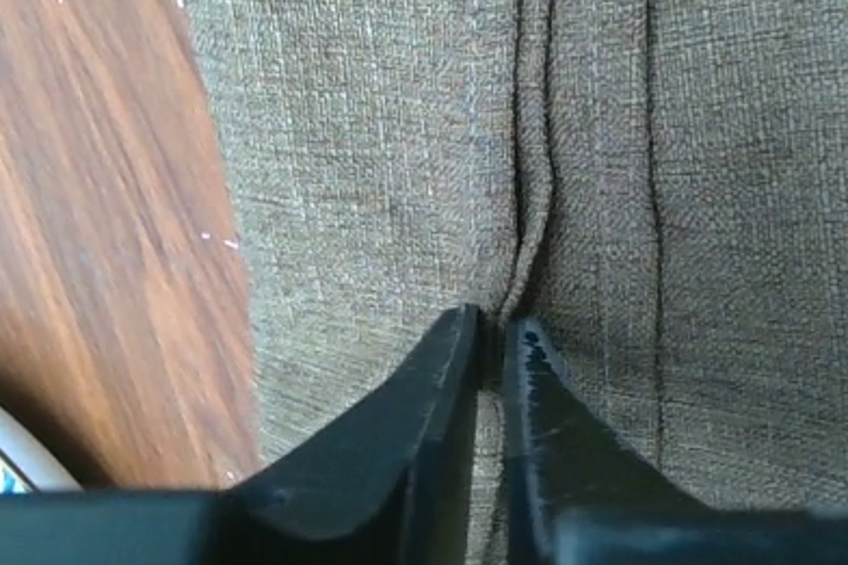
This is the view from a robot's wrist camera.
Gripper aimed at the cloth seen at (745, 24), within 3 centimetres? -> nope
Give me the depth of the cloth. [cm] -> Roughly 11.5 centimetres.
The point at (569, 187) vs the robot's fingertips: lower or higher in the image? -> Higher.
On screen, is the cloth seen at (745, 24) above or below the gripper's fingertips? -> Above.
